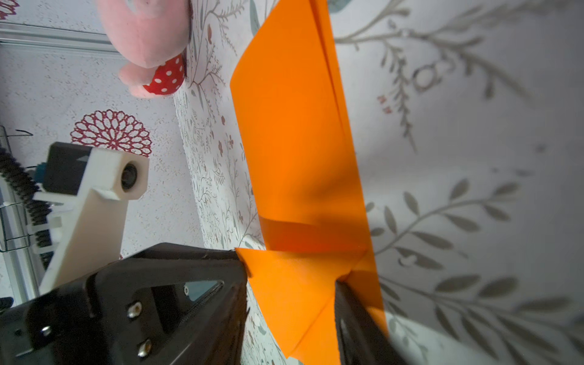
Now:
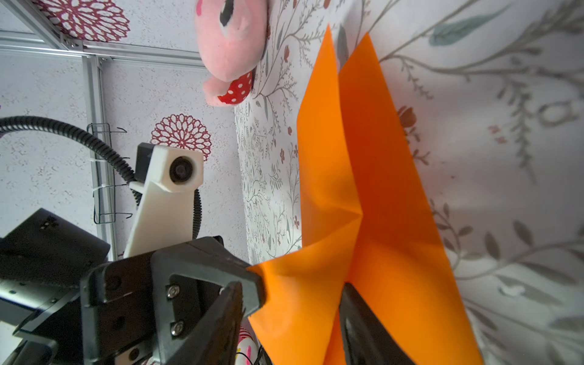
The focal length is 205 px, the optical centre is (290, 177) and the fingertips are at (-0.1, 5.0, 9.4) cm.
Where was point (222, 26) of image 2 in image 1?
[127, 0]
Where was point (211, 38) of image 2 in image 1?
[116, 14]
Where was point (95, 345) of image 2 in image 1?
out of view
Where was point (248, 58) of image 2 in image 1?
[170, 40]
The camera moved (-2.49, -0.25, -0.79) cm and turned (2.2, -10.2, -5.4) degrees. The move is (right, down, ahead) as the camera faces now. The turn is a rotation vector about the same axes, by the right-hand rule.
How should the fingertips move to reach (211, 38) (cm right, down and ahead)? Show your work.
Same point in image 1: (116, 14)
Lens distortion: small
Corrected for the turn = (116, 14) rotated by (-2.2, 10.2, 5.4) degrees = (187, 32)
Disparity in x = 187 − 211 = -24 px
Pixels from centre = 187 − 290 = -103 px
Depth = (focal length × move right − pixels from centre × move ahead) ÷ disparity = (205 × (-2.49) − (-103) × (-0.79)) ÷ (-24) = (-510.45 − 81.37) ÷ (-24) = -591.82 ÷ (-24) = 24.7 cm
Right of the camera ≈ -9.6 cm
Down from the camera ≈ -15.8 cm
Offset = (right, down, depth) − fingertips = (-9.6, -15.8, 24.7) − (-0.1, 5.0, 9.4) = (-9.5, -20.8, 15.3) cm
Would the fingertips close on that exact spot? no
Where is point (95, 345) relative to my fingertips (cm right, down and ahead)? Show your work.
Same point in image 1: out of view, so can't triangulate
Depth ≈ 11.5 cm
Right of the camera ≈ -11.0 cm
Down from the camera ≈ 8.9 cm
Offset = (right, down, depth) − fingertips = (-11.0, 8.9, 11.5) − (-0.1, 5.0, 9.4) = (-10.9, 3.9, 2.1) cm
Would the fingertips close on that exact spot? no
